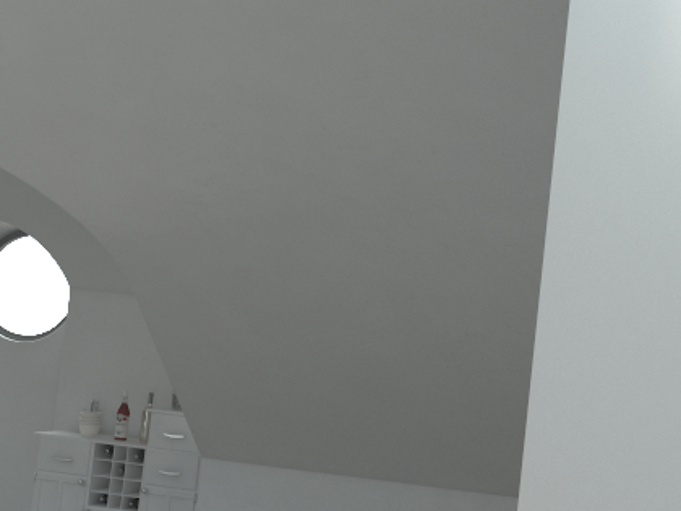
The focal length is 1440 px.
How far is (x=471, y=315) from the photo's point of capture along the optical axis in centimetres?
719

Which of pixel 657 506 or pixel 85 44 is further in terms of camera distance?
pixel 85 44

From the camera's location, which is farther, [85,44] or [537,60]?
[85,44]

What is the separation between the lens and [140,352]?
9.92 metres

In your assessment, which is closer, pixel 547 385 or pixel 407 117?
pixel 547 385

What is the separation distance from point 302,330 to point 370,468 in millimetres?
1308

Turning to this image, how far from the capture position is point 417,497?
8570mm

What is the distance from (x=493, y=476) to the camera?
8.29 m

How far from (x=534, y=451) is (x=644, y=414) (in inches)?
10.7

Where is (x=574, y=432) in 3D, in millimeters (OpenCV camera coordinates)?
(546, 412, 3315)

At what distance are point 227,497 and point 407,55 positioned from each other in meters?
3.86

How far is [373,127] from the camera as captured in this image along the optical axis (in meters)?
6.34

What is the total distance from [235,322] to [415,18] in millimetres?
2505

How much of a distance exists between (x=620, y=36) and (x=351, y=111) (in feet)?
9.86

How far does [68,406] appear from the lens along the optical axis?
10029 mm

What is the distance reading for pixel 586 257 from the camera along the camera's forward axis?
3344 millimetres

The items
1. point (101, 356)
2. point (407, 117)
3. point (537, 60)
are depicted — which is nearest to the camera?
point (537, 60)

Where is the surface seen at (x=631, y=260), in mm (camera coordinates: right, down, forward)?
(679, 11, 3312)

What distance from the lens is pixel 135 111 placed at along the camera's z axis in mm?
6676

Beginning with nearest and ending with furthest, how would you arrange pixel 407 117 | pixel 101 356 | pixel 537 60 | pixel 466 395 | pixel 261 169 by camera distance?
pixel 537 60 → pixel 407 117 → pixel 261 169 → pixel 466 395 → pixel 101 356

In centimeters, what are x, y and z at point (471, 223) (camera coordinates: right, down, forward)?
(61, -15, 666)

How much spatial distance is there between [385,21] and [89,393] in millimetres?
4920

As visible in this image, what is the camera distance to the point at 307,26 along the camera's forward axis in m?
5.99
